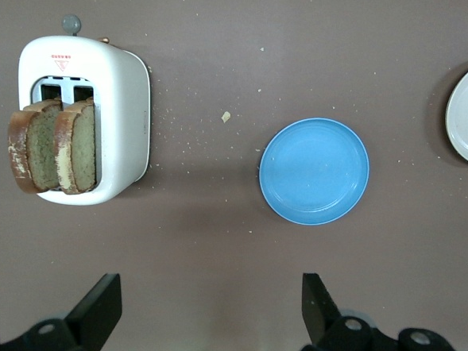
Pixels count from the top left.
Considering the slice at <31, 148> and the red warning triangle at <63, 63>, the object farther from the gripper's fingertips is the red warning triangle.
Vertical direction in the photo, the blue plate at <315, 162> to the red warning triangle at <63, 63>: up.
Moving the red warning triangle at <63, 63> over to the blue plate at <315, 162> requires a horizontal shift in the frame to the right.
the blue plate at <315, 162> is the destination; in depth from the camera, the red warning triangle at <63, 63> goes farther
